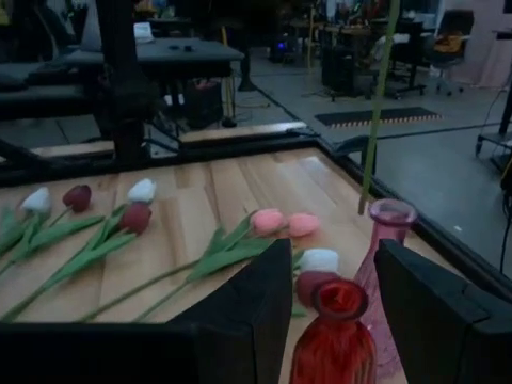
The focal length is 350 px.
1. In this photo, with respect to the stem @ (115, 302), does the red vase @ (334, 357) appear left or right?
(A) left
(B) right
(B) right
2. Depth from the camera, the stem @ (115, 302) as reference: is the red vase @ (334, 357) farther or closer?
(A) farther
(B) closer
(B) closer
